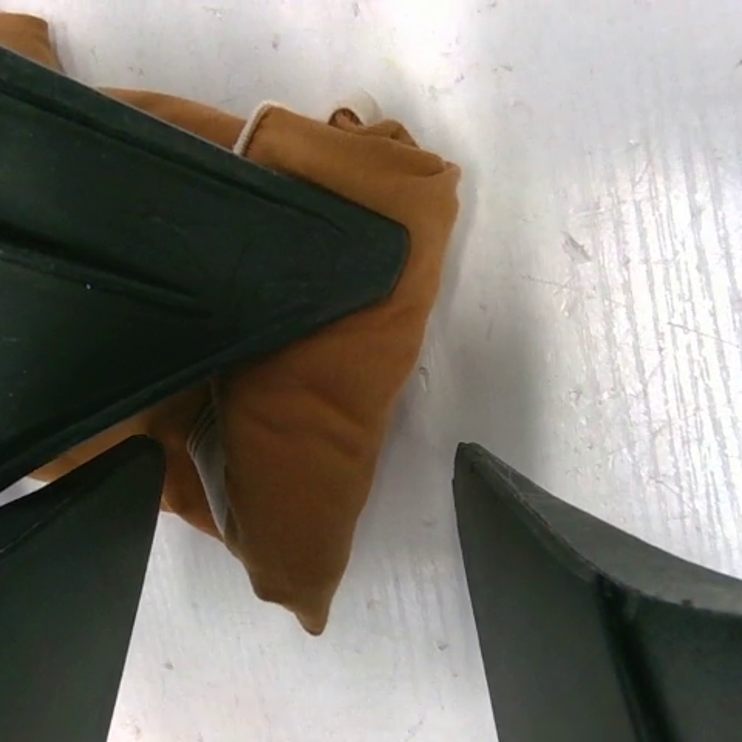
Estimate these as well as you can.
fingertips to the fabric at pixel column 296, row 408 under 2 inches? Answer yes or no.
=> yes
